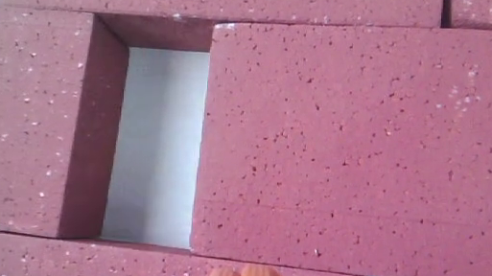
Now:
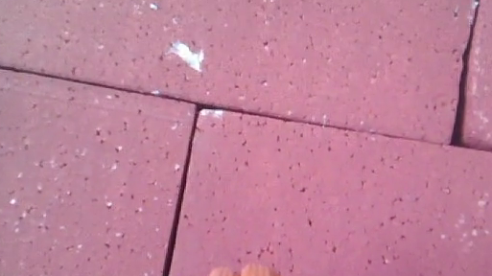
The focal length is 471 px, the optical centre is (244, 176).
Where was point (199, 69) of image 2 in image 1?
out of view
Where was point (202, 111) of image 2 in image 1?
[217, 25]
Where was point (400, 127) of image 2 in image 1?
[392, 18]
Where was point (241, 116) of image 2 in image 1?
[250, 25]
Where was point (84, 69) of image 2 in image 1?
[115, 3]
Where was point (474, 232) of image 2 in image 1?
[467, 99]
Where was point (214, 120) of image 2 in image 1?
[227, 31]
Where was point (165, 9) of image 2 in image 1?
out of view
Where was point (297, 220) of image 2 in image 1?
[306, 107]
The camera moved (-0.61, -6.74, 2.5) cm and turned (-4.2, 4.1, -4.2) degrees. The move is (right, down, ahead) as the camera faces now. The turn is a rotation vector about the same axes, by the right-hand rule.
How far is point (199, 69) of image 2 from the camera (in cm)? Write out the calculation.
Match in image 1: out of view, so can't triangulate
Estimated depth ≈ 21.2 cm
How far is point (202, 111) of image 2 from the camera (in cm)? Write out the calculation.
Match in image 1: (217, 25)
Lens distortion: small
Without the rotation = (217, 25) rotated by (4.2, -4.1, 4.2) degrees = (195, -18)
Shift in y = -18 - 111 = -129 px
Pixels from centre = -18 - 176 = -194 px
Depth = (focal length × move down - pixels from centre × move ahead) / shift = (471 × (-6.74) - (-194) × 2.5) / (-129) = (-3174.54 - (-485)) / (-129) = -2689.54 / (-129) = 20.8 cm
